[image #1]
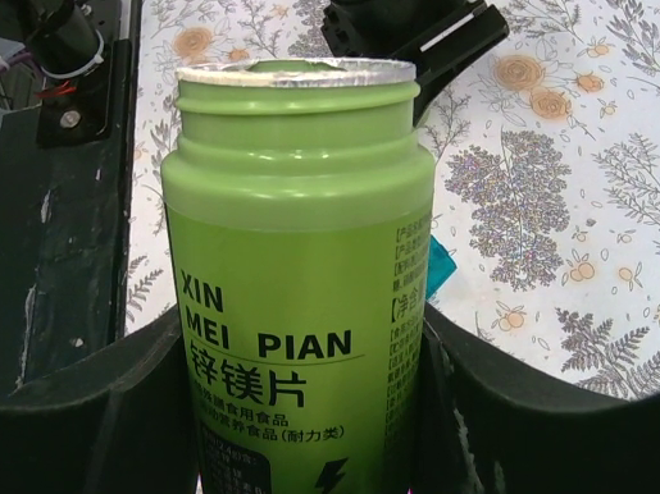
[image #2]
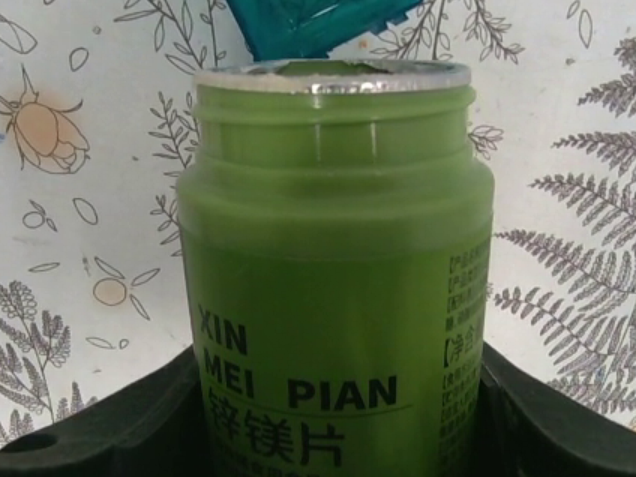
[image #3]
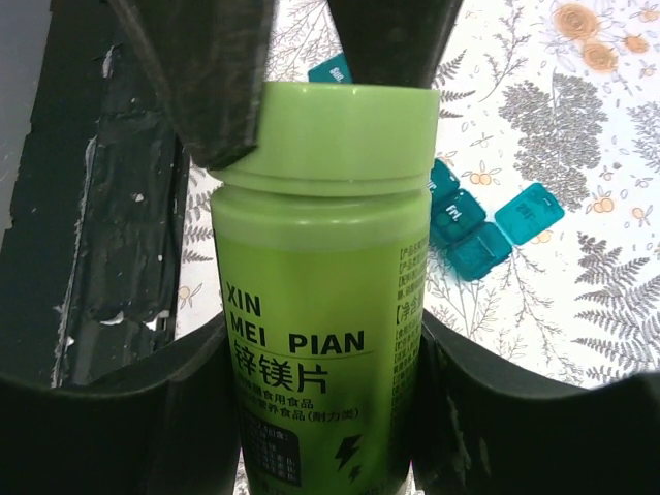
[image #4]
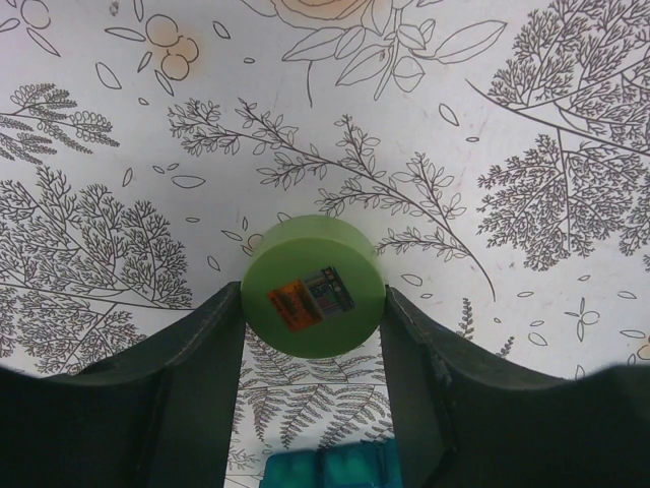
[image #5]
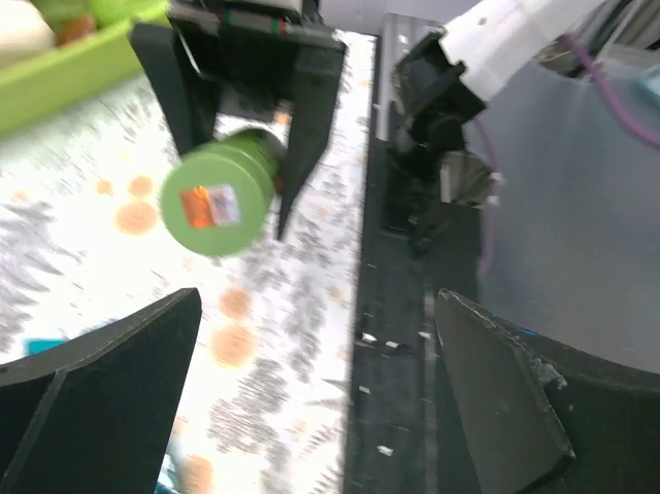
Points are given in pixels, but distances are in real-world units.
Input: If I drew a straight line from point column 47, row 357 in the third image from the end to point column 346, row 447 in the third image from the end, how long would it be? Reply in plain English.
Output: Estimated: 11 inches.
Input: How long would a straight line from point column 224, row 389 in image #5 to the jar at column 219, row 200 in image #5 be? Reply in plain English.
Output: They're about 9 inches apart.
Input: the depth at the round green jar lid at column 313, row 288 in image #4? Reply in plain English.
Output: It's roughly 5 inches from the lens.
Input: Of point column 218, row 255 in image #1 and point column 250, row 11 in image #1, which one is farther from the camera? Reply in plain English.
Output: Point column 250, row 11 in image #1 is further.
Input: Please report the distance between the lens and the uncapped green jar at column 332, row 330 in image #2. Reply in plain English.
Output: I'd say 3 inches.
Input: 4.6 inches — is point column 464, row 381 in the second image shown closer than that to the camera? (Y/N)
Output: Y
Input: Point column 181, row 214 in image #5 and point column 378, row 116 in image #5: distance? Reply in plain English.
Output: They're about 16 inches apart.
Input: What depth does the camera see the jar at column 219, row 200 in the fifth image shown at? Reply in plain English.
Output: It's about 7 inches away.
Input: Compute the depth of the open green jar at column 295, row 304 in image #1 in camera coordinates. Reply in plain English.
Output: I'd estimate 3 inches.
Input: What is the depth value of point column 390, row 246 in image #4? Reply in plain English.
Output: It's about 6 inches away.
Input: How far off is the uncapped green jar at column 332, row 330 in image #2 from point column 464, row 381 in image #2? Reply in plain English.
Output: Around 1 inch, point to point.
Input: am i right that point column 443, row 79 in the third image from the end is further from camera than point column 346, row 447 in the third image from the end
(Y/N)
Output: Y
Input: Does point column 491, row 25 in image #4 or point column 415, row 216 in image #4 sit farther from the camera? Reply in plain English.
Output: Looks like point column 415, row 216 in image #4.
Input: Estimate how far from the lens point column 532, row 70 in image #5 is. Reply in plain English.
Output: About 24 inches.
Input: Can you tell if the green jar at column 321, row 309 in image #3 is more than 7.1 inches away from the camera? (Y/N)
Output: N
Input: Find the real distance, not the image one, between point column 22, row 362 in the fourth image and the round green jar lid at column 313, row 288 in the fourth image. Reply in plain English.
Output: Roughly 6 inches in a straight line.
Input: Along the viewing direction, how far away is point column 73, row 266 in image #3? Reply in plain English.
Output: Looks like 11 inches.
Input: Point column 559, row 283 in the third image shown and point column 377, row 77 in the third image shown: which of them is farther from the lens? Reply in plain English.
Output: Point column 559, row 283 in the third image shown, it's more distant.
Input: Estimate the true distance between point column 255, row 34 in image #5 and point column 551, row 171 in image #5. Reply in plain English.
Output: Around 18 inches.
